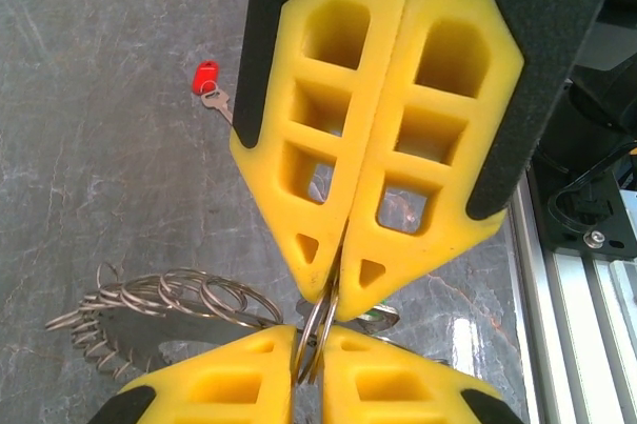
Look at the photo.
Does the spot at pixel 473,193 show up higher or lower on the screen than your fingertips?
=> higher
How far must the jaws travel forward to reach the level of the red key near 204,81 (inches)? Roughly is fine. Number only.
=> 14
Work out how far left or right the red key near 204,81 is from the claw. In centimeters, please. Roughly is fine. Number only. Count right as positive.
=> -10
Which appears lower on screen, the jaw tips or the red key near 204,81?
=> the jaw tips
